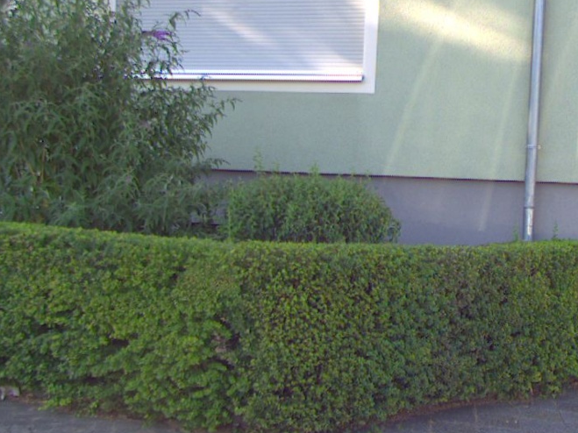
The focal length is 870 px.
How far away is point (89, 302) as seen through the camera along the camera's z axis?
5.11 metres

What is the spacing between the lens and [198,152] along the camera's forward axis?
731cm

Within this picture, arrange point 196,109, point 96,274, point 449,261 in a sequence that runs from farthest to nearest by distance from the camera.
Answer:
point 196,109, point 449,261, point 96,274

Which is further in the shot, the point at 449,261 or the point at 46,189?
the point at 46,189

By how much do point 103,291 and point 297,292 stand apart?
1142mm

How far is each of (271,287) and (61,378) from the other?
4.95 ft

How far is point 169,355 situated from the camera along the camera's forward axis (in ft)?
16.2

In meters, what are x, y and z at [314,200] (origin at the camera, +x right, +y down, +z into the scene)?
(0.20, -0.11, 6.31)

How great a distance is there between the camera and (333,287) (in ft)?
16.3

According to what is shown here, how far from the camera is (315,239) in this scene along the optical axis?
531 cm

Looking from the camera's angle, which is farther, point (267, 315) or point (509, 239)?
point (509, 239)

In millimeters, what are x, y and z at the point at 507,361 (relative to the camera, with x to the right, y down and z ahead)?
(1544, 984, 6002)

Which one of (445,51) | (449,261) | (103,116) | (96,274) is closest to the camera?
(96,274)

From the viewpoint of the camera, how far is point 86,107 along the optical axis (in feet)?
20.5

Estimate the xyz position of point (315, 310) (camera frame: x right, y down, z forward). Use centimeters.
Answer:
(16, 51, 488)

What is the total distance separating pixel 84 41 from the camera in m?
7.03

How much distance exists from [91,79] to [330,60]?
2893 mm

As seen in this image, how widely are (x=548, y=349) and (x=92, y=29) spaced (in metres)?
4.18

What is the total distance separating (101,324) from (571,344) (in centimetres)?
373

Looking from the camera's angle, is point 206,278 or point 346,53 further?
point 346,53

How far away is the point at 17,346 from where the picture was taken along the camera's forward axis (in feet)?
17.6

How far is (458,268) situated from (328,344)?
3.44 feet

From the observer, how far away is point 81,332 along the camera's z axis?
5160 mm
